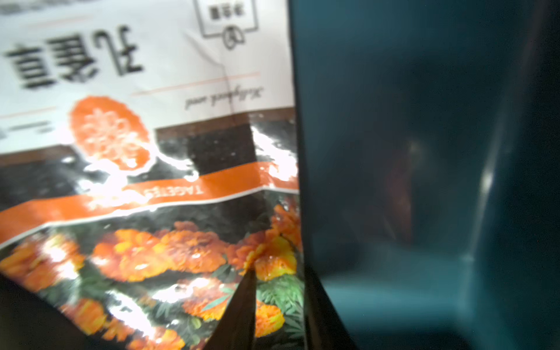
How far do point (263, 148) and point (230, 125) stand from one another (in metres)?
0.01

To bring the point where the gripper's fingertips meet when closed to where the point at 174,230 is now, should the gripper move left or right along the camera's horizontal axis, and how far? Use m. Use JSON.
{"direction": "left", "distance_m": 0.040}

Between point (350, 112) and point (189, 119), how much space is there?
0.169 feet

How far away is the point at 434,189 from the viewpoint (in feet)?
0.23

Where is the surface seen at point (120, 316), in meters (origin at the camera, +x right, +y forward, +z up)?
(-0.071, 0.090, -0.062)

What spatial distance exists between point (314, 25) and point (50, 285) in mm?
139

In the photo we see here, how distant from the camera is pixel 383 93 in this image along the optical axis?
0.06 meters

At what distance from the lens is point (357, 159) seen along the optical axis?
0.07 metres

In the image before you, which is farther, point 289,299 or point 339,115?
point 289,299

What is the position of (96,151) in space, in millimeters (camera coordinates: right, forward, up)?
(-57, 63, 6)

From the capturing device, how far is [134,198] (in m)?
0.07

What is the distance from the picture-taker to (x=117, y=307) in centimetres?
8.8

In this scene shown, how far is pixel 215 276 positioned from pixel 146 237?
0.03 metres

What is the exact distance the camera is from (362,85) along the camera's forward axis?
60 mm

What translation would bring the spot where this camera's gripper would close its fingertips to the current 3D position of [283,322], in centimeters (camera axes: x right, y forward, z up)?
(0.3, 0.1, -1.8)

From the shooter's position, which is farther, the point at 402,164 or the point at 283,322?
the point at 283,322

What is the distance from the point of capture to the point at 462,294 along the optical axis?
0.294 ft

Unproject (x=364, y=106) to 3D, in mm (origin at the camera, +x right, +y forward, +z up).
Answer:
(28, 62, 19)

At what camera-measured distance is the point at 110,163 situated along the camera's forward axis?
6.5 centimetres

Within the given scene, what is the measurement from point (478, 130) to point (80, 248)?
14.9 cm

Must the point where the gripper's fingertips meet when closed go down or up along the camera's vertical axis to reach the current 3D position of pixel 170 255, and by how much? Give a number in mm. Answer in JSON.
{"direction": "up", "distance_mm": 19}

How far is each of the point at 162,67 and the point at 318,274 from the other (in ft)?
0.33

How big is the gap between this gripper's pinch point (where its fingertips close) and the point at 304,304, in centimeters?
1.5

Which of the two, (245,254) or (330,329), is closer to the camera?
(330,329)

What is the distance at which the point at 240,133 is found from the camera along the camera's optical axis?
67 mm
